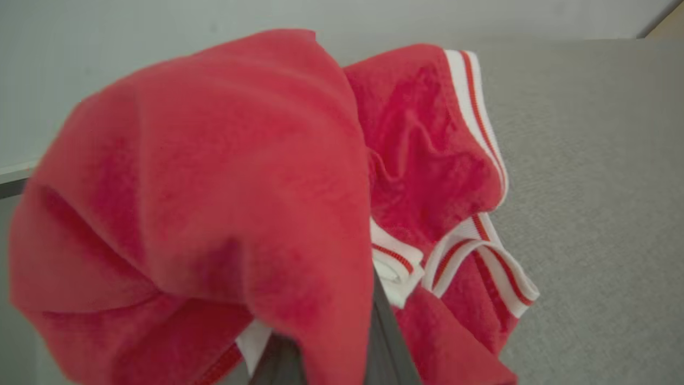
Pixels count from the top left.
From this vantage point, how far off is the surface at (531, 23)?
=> Approximately 49.5 centimeters
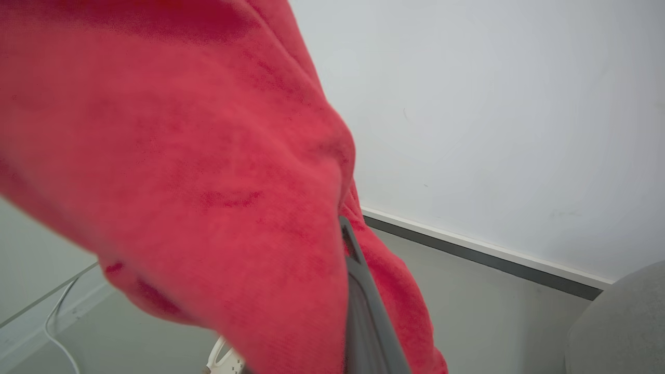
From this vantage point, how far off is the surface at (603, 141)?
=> Approximately 42.7 centimeters
